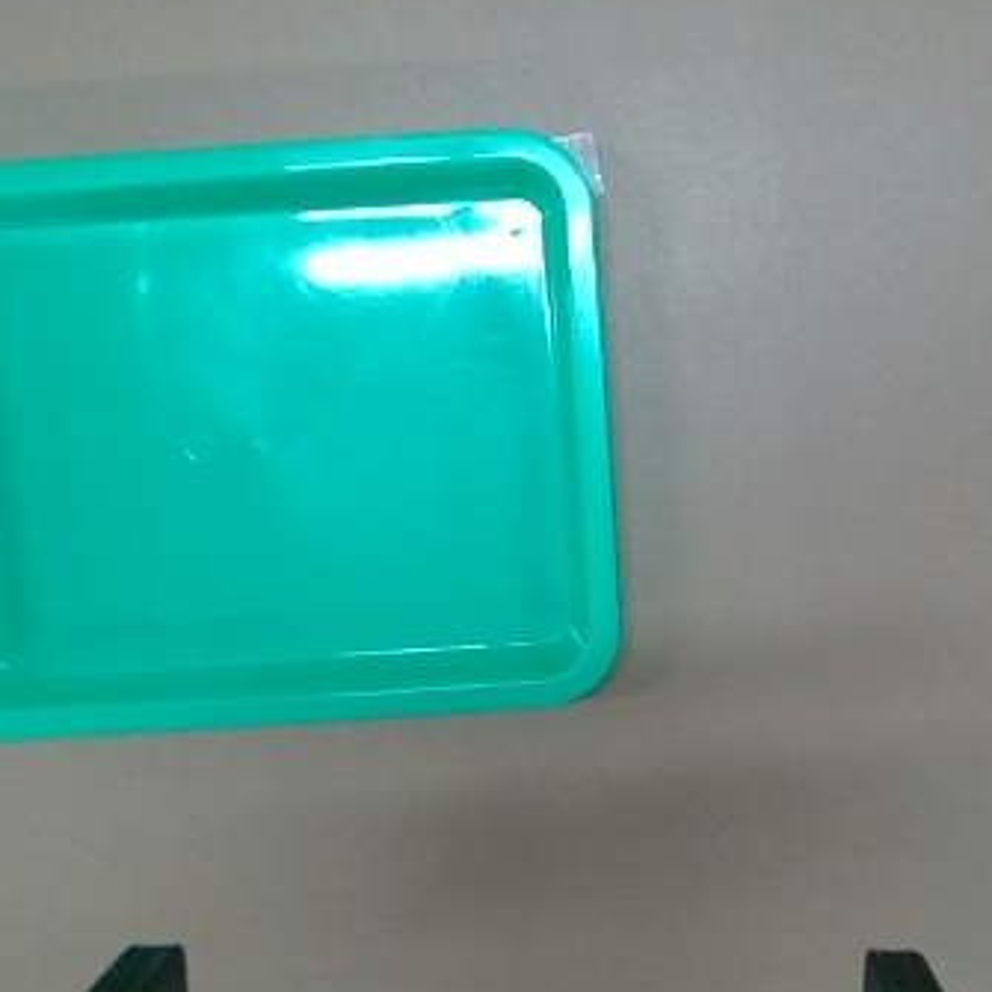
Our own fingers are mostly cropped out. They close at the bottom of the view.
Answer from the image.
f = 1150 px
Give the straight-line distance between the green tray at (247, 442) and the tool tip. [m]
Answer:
0.431 metres
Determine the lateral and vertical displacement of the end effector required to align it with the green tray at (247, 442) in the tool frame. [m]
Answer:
0.160 metres left, 0.076 metres up
